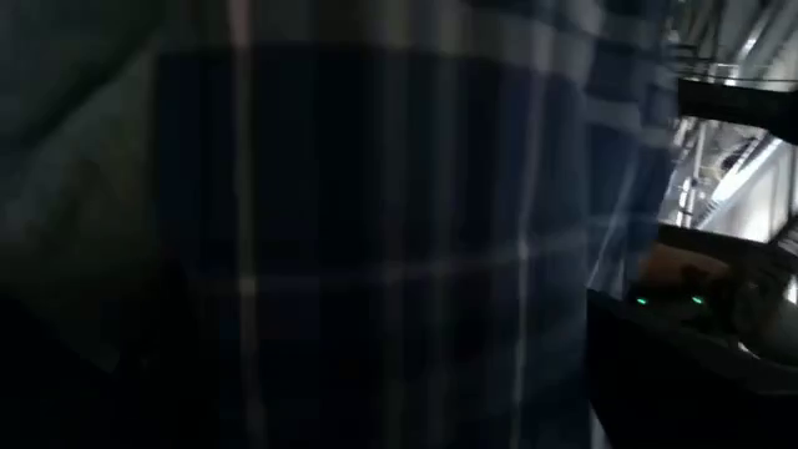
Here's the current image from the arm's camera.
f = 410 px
**Question:** Give the straight-line distance between the plaid and the tool tip. Tell me briefly.
**Answer:** It's 2.2 inches.

